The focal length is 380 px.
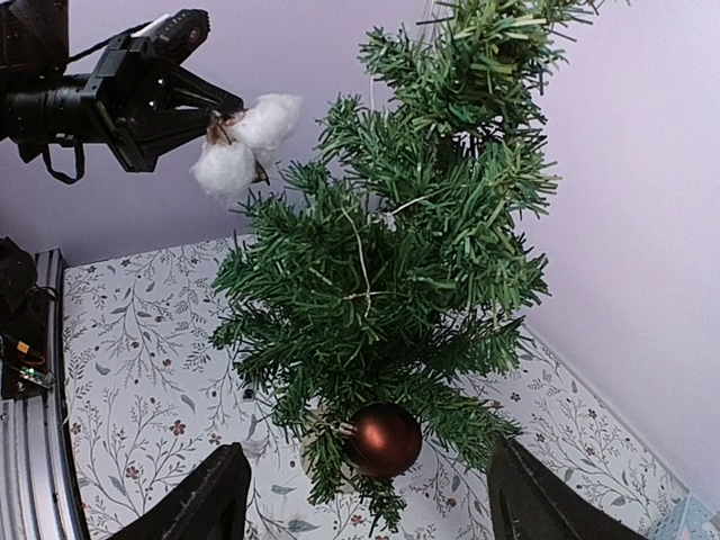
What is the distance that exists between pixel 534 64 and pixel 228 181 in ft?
0.589

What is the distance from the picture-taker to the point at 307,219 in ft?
0.676

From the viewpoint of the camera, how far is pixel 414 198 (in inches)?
7.45

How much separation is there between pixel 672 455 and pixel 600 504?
0.201m

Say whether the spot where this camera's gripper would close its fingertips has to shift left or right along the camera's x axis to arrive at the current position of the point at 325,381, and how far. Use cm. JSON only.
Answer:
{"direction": "left", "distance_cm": 2.3}

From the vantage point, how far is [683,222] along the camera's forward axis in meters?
0.402

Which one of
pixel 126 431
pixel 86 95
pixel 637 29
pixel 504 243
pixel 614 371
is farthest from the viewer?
pixel 614 371

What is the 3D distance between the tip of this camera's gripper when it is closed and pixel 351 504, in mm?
325

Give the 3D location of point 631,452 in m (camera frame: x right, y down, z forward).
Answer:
(0.418, 0.285, 0.445)

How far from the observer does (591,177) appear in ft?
1.687

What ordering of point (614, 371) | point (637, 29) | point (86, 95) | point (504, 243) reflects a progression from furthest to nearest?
point (614, 371) → point (637, 29) → point (86, 95) → point (504, 243)

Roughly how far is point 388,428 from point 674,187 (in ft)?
1.673

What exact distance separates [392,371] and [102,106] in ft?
0.855

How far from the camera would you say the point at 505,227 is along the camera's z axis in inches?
6.54

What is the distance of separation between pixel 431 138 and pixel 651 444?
63.8 cm

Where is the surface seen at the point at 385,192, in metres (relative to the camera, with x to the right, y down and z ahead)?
(0.012, -0.040, 0.198)

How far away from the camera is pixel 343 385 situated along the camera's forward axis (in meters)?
0.229

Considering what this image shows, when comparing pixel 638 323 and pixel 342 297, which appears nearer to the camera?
pixel 342 297

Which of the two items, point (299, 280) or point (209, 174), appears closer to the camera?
point (299, 280)

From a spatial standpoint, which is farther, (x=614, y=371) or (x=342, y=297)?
(x=614, y=371)

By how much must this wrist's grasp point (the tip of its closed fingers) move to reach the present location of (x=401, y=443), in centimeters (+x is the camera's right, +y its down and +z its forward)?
(2.1, 4.6, 10.7)

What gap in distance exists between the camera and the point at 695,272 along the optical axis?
396 millimetres

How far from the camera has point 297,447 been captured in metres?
0.394

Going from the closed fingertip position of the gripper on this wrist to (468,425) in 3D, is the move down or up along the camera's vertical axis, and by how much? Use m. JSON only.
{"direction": "down", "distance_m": 0.041}

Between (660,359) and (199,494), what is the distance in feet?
2.078

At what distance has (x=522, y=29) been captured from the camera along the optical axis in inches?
4.48

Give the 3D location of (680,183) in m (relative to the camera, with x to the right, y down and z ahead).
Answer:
(0.441, -0.118, 0.396)
